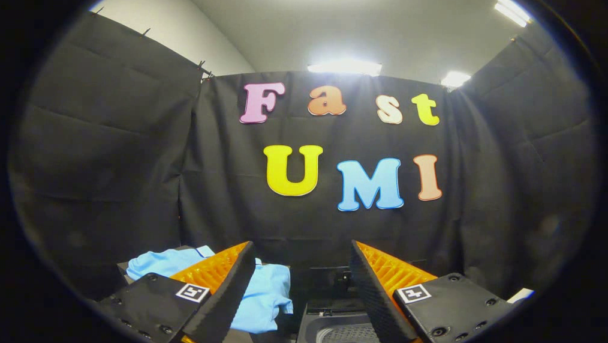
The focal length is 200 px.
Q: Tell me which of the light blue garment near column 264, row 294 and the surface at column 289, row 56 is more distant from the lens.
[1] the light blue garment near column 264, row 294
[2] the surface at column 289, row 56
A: [2]
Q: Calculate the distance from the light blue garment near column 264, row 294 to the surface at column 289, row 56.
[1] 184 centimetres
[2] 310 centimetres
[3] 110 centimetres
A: [2]
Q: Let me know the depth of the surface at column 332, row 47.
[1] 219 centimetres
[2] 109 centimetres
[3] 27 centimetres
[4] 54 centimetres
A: [1]
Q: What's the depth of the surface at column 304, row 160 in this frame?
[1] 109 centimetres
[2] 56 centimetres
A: [1]
